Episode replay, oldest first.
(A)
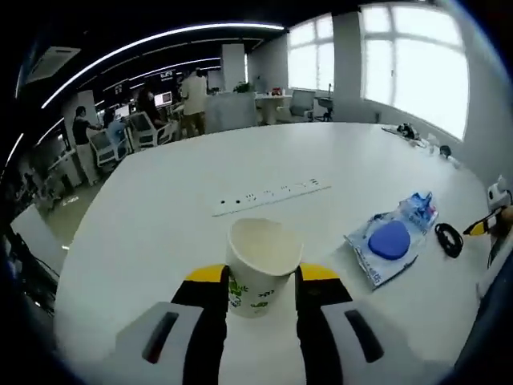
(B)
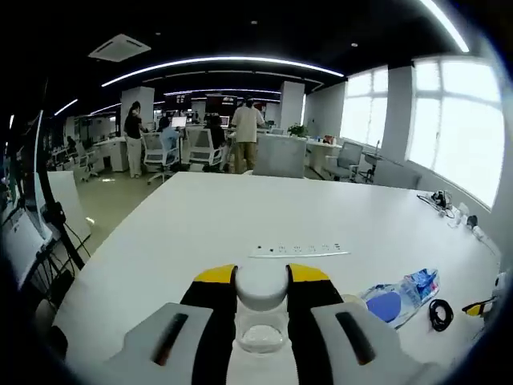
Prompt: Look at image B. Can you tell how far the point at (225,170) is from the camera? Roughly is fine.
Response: Approx. 296 cm.

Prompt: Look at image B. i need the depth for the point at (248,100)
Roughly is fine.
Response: Approx. 240 cm.

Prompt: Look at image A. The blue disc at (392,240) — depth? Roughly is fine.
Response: Approx. 23 cm.

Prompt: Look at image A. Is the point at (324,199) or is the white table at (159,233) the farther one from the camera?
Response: The point at (324,199).

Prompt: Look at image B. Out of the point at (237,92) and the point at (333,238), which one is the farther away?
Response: The point at (237,92).

